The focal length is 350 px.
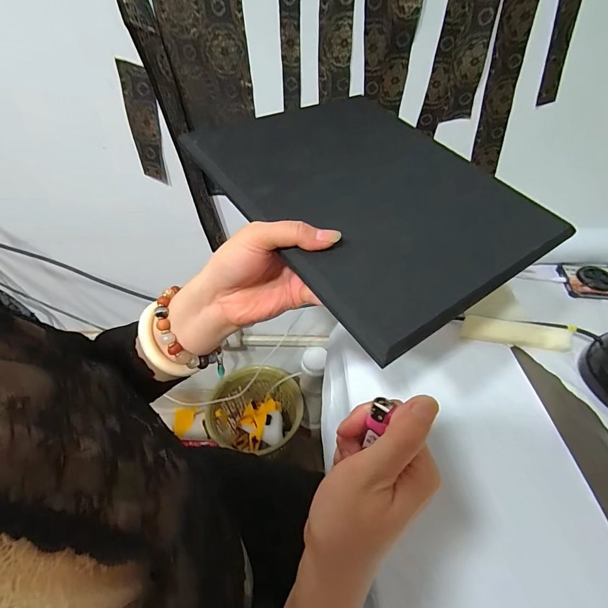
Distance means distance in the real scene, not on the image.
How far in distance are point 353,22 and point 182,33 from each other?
22.3 centimetres

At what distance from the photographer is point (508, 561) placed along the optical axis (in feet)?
1.106

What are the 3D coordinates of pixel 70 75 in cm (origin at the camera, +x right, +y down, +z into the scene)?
(-40.3, -39.5, 59.7)

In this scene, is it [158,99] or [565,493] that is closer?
[565,493]

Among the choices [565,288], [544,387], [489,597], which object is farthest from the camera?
[565,288]

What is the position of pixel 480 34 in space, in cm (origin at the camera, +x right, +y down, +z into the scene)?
(22.7, -34.6, 44.4)

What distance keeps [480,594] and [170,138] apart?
0.715 meters

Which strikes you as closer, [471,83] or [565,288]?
[471,83]

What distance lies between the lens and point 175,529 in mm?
241

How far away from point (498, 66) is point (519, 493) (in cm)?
53.9

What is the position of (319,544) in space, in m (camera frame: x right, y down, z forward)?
(0.008, 0.134, 0.193)

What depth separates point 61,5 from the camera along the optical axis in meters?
0.503

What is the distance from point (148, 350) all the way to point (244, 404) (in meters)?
0.814

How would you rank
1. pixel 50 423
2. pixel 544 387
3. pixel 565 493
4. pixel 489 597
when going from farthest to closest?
1. pixel 544 387
2. pixel 565 493
3. pixel 489 597
4. pixel 50 423

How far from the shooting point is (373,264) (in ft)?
0.874

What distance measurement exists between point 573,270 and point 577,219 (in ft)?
0.305

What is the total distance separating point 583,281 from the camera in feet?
1.965

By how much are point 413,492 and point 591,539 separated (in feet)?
0.901

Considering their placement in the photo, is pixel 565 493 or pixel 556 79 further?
pixel 556 79

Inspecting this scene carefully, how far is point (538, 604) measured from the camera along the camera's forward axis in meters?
0.314

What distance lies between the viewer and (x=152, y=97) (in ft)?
1.696

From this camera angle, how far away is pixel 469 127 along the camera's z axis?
0.528 metres

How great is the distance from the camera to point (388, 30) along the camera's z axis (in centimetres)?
44.8
